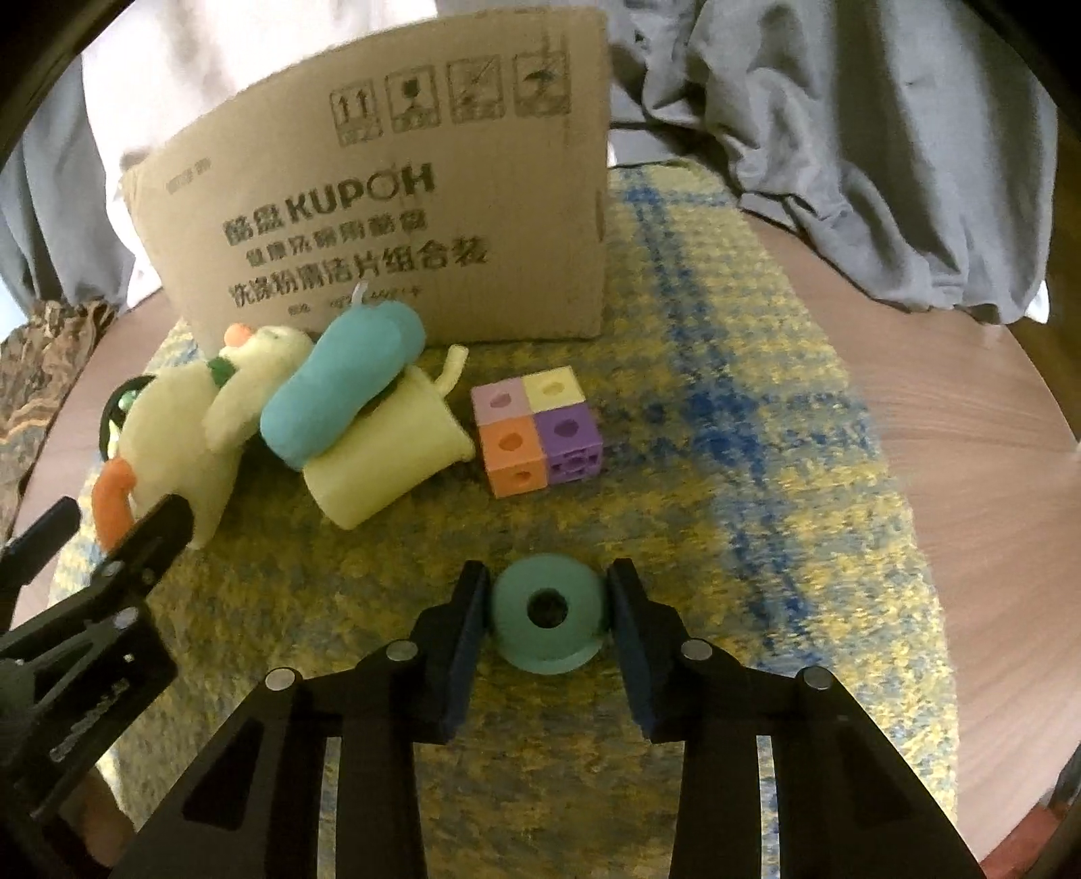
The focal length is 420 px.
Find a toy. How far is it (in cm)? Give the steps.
Position in the image: (538, 429)
Opposite edges: (481, 444), (592, 417)
Size in the image = sqrt((592 - 481)^2 + (444 - 417)^2) = 114 px
Real size ≈ 3.9 cm
Distance = focal length * real size / size in the image = 420 * 3.9 / 114 = 14.4 cm
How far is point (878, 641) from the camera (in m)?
0.107
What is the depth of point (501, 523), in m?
0.144
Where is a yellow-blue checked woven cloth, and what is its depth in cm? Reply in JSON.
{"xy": [748, 492], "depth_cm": 14.5}
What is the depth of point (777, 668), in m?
0.109
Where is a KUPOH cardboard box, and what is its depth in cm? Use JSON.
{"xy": [430, 163], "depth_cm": 11.5}
